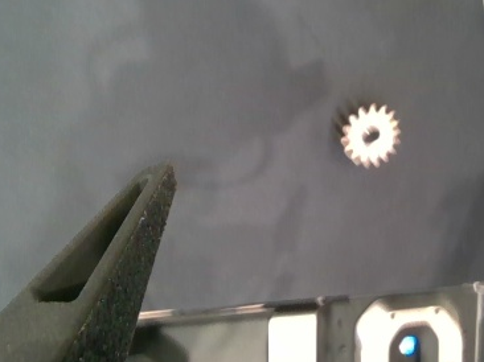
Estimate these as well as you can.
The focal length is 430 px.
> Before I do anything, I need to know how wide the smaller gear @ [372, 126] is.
Just about 0.041 m.
